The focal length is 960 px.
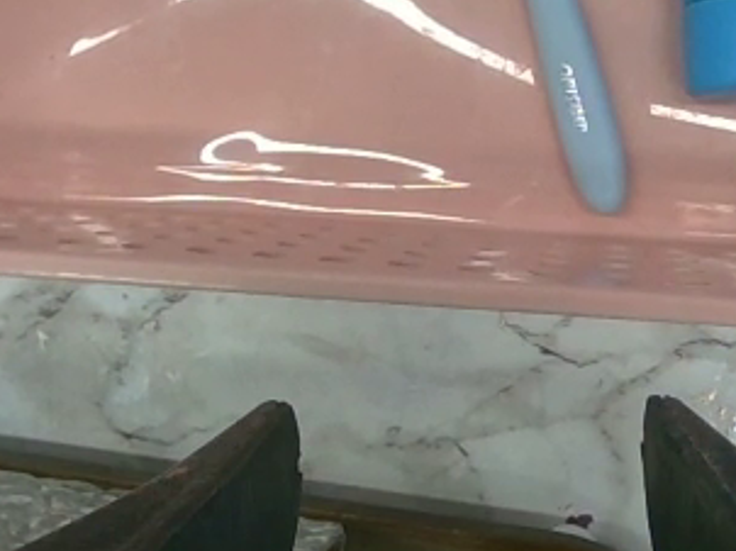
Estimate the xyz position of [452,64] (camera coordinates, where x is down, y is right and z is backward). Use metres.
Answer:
(-0.058, 0.023, -0.263)

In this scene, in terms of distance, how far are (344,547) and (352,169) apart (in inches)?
4.11

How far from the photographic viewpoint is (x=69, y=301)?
0.304 m

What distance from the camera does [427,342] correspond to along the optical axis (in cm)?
27.6

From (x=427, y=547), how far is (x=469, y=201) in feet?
0.312

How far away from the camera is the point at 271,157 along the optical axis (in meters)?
0.280

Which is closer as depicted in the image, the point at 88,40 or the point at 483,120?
the point at 483,120

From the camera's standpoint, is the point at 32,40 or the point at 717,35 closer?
the point at 717,35

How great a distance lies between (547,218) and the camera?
0.262 metres

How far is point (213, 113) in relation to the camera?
0.283m

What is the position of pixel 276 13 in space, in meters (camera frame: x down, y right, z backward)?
(-0.073, -0.025, -0.274)

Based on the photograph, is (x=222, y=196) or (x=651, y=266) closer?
(x=651, y=266)

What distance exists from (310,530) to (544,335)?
0.274 feet

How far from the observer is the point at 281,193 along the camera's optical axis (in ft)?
0.920

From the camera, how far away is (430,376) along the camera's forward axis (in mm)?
277

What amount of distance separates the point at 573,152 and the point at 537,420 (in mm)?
78

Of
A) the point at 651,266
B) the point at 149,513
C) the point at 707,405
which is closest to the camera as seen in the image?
the point at 149,513

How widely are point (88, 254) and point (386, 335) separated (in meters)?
0.097

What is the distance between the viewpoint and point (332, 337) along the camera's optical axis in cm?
28.4

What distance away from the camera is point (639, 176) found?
252mm

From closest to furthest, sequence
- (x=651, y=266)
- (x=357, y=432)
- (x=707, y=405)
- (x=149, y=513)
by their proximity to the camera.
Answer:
1. (x=149, y=513)
2. (x=651, y=266)
3. (x=707, y=405)
4. (x=357, y=432)

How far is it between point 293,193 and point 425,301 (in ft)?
0.317

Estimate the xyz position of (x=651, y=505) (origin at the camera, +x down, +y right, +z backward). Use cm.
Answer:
(3.3, 4.1, -13.3)
